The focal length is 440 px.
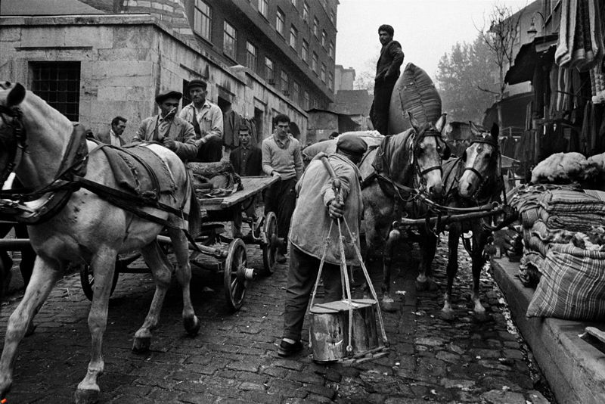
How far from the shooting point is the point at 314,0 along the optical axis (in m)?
38.1

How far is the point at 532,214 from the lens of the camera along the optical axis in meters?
5.23

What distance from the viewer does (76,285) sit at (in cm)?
640

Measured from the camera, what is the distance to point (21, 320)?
3.07 metres

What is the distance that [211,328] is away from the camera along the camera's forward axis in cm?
480

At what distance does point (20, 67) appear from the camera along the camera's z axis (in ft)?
38.1

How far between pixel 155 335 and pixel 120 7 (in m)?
14.0

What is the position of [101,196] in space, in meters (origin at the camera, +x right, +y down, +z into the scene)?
(-1.52, -0.04, 3.35)

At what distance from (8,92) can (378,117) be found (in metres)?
6.82

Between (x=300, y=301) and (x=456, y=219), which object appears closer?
(x=300, y=301)

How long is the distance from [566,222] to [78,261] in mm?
4624

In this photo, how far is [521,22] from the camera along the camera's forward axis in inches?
1662

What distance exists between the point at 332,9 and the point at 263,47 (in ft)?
67.3

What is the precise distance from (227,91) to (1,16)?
262 inches

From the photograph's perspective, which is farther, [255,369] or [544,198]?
[544,198]

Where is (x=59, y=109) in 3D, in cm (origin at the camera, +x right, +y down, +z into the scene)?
(-643, -245, 1170)

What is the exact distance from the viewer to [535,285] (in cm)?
510

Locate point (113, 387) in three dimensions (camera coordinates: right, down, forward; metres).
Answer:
(-1.46, 1.43, 3.41)

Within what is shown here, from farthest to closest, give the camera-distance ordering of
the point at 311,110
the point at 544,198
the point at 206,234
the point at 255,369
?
the point at 311,110, the point at 206,234, the point at 544,198, the point at 255,369

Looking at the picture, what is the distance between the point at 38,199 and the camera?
2980mm

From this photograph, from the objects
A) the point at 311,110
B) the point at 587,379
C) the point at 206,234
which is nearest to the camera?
the point at 587,379

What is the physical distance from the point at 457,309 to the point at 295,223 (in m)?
2.83

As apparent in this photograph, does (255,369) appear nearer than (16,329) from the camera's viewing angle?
No
